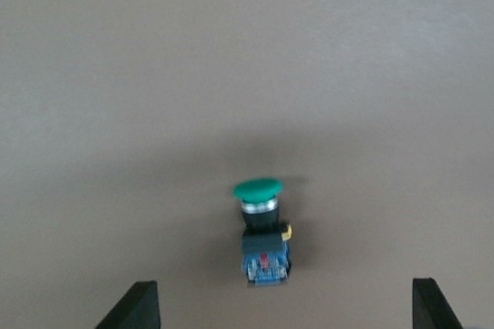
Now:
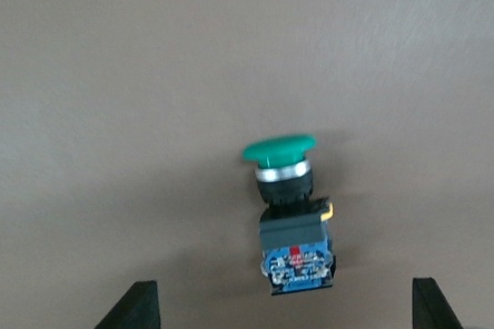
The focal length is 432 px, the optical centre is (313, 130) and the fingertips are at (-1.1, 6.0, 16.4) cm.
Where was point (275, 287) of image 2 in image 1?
[249, 282]
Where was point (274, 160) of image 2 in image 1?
[253, 199]
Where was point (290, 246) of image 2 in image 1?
[261, 253]
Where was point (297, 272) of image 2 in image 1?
[265, 272]
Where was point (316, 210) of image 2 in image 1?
[279, 230]
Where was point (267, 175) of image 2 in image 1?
[248, 207]
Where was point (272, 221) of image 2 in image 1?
[249, 237]
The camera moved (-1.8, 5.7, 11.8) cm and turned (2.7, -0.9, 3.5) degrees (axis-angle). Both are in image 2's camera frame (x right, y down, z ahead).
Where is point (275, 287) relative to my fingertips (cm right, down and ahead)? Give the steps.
Match in image 1: (249, 282)
Lens distortion: small, but the parallax is too slight for a reliable depth
Depth by eye ≈ 22.0 cm
Right of the camera = (x − centre x) × depth ÷ focal length = (275 − 313) × 22.0 ÷ 432 = -1.9 cm
Down from the camera = (y − centre y) × depth ÷ focal length = (287 − 130) × 22.0 ÷ 432 = 8.0 cm
From the fingertips = (right, down, depth) − fingertips = (-1.9, 8.0, 22.0) − (-1.1, 6.0, 16.4) = (-0.8, 2.0, 5.6) cm
Between the fingers? no
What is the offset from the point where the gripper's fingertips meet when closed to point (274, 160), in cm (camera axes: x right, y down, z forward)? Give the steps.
Match in image 1: (253, 199)
Lens distortion: small
Without the rotation = (253, 199) rotated by (-2.7, 0.9, -3.5) degrees = (264, 223)
Shift in y = 223 − 160 = 63 px
Pixels from centre = 223 − 130 = 93 px
Depth = (focal length × move down − pixels from centre × move ahead) ÷ shift = (432 × 5.7 − 93 × 11.8) ÷ 63 = (2462.4 − 1097.4) ÷ 63 = 1365 ÷ 63 = 21.7 cm
Right of the camera = (x − centre x) × depth ÷ focal length = (274 − 313) × 21.7 ÷ 432 = -2.0 cm
Down from the camera = (y − centre y) × depth ÷ focal length = (160 − 130) × 21.7 ÷ 432 = 1.5 cm
From the fingertips = (right, down, depth) − fingertips = (-2.0, 1.5, 21.7) − (-1.1, 6.0, 16.4) = (-0.9, -4.5, 5.3) cm
Between the fingers? no
